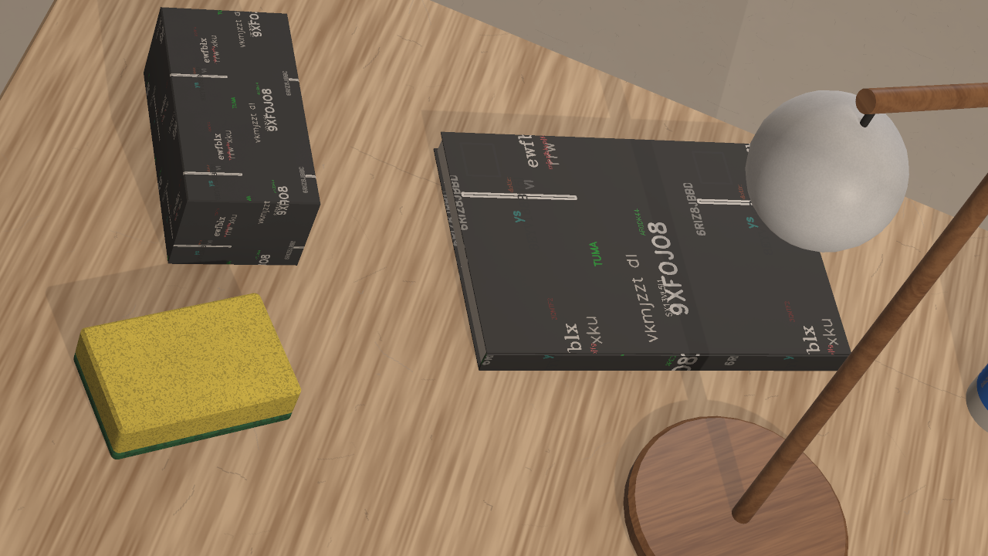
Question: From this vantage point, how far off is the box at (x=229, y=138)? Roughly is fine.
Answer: I'd estimate 1.3 metres.

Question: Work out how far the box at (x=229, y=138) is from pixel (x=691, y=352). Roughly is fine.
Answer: About 0.3 metres.

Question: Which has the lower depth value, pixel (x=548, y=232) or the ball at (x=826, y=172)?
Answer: Should be the ball at (x=826, y=172).

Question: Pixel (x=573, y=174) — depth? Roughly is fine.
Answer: 1.4 metres from the camera.

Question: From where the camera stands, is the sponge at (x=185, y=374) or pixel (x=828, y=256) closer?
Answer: the sponge at (x=185, y=374)

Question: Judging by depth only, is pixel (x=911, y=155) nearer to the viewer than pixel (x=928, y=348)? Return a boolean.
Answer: false

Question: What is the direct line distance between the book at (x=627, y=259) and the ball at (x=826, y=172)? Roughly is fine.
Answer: I'd say 0.5 metres.

